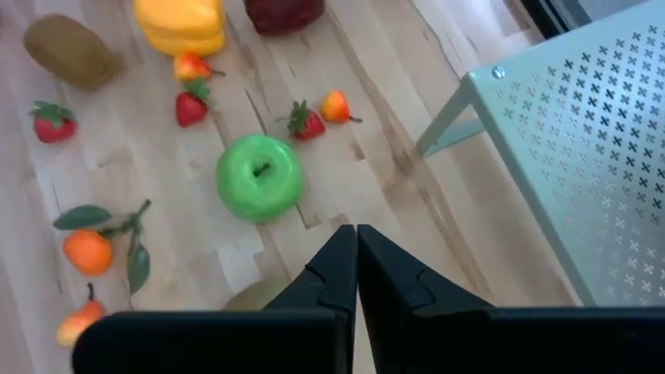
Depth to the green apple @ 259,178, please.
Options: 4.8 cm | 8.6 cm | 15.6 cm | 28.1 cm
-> 28.1 cm
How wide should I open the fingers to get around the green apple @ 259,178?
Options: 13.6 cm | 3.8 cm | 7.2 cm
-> 7.2 cm
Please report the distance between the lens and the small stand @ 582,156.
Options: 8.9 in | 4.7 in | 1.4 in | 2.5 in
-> 8.9 in
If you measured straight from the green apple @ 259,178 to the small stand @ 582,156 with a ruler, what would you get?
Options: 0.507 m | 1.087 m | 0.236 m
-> 0.236 m
